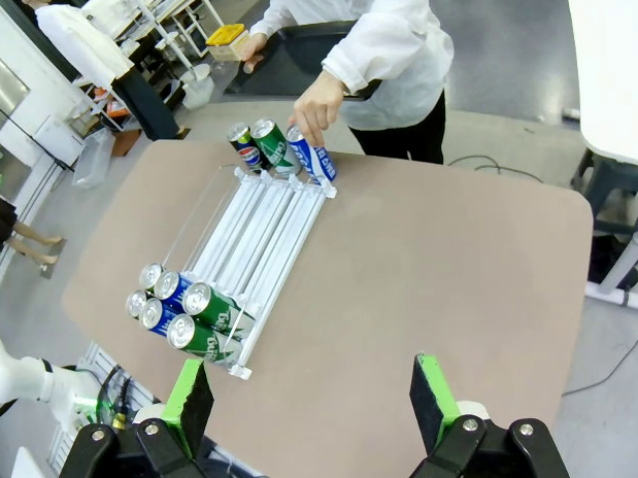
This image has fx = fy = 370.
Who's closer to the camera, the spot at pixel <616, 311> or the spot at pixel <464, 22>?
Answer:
Of the spot at pixel <616, 311> and the spot at pixel <464, 22>, the one in front from the camera's view is the spot at pixel <616, 311>.
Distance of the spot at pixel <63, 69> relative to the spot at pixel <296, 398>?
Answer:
The spot at pixel <63, 69> lies at a distance from the spot at pixel <296, 398> of about 14.3 feet.
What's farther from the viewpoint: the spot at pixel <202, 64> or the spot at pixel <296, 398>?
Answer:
Measured from the camera, the farther of the spot at pixel <202, 64> and the spot at pixel <296, 398> is the spot at pixel <202, 64>.
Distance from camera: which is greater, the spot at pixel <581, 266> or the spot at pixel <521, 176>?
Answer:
Of the two, the spot at pixel <581, 266> and the spot at pixel <521, 176>, the farther is the spot at pixel <521, 176>.
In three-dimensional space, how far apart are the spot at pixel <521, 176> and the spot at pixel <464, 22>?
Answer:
The spot at pixel <521, 176> and the spot at pixel <464, 22> are 4.7 feet apart.
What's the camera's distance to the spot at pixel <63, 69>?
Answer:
The spot at pixel <63, 69> appears at a camera distance of 10.3 feet.
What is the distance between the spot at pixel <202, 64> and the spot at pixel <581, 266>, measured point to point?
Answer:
The segment joining the spot at pixel <202, 64> and the spot at pixel <581, 266> has a length of 11.1 feet.
